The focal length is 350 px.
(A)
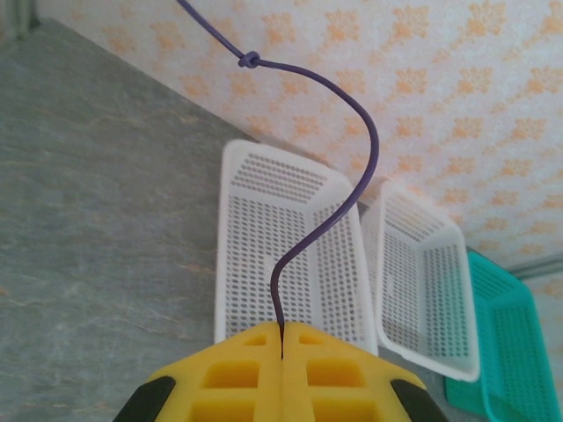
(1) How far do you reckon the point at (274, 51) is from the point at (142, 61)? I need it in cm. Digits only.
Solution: 24.5
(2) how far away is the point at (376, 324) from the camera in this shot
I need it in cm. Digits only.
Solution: 54.5
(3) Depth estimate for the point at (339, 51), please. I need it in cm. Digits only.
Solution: 53.3
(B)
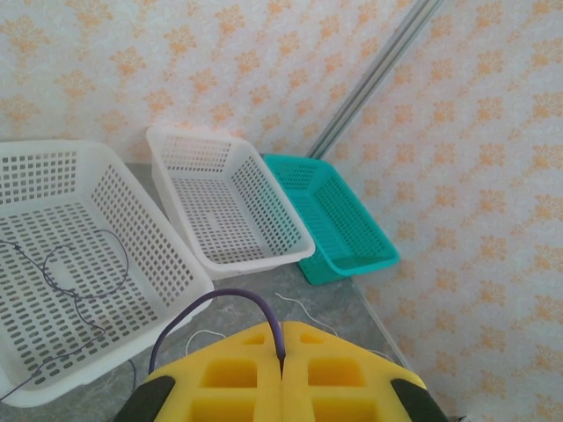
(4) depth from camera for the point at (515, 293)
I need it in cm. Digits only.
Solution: 67.6
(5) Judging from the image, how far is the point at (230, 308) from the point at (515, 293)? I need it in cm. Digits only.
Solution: 55.5
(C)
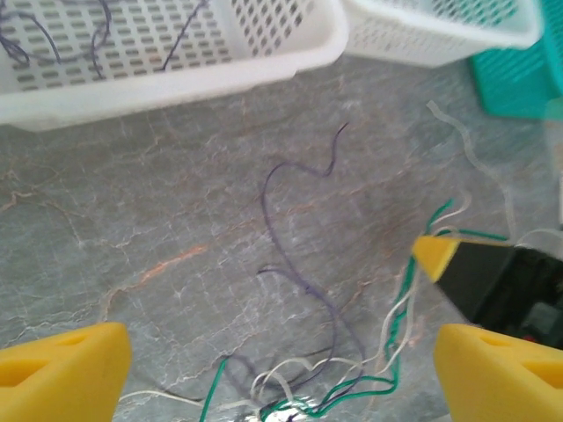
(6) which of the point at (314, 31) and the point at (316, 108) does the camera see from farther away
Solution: point at (316, 108)
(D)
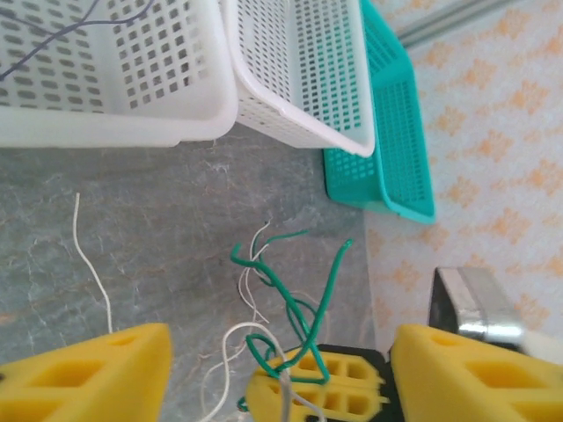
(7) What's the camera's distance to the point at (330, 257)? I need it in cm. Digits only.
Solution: 52.5
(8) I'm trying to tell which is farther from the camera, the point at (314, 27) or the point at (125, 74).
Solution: point at (314, 27)
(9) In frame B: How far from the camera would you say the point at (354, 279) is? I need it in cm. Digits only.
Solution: 89.6
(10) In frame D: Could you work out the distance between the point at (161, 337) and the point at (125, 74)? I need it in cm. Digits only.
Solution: 25.6
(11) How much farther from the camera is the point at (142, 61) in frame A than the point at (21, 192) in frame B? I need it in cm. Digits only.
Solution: 8.9
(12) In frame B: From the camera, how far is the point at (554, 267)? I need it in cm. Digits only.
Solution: 62.9
